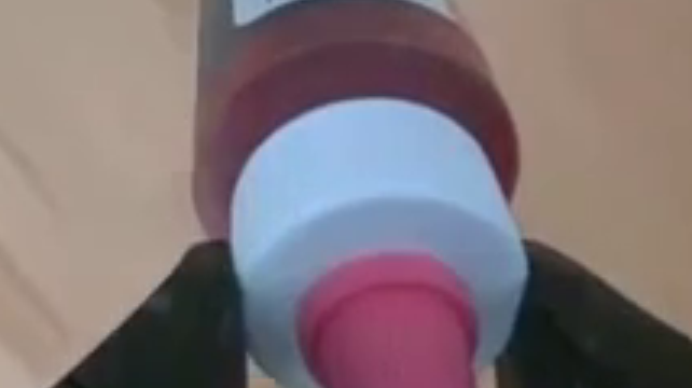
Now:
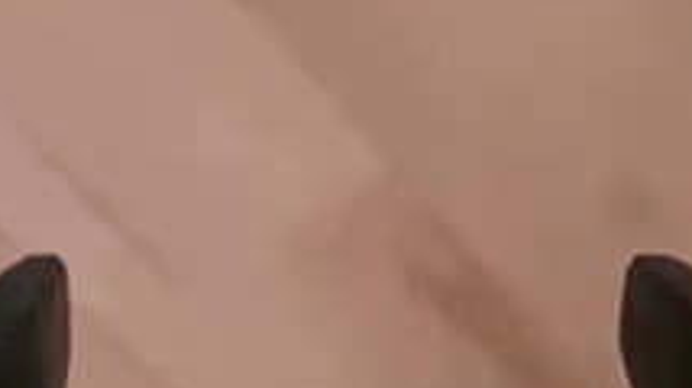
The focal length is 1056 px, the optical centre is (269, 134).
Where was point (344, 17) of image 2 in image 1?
hidden
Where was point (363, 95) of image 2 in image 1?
hidden
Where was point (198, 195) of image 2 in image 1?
[91, 144]
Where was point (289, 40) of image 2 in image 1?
[182, 19]
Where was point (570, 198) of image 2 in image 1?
hidden
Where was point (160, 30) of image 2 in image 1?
out of view
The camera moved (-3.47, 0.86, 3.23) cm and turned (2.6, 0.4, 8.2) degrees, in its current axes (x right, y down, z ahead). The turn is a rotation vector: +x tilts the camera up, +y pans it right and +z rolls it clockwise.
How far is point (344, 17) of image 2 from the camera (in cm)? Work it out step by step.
In image 1: hidden, so can't triangulate
Depth by eye ≈ 26.3 cm
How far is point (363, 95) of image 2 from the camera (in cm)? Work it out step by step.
In image 1: hidden, so can't triangulate
Depth by eye ≈ 27.1 cm
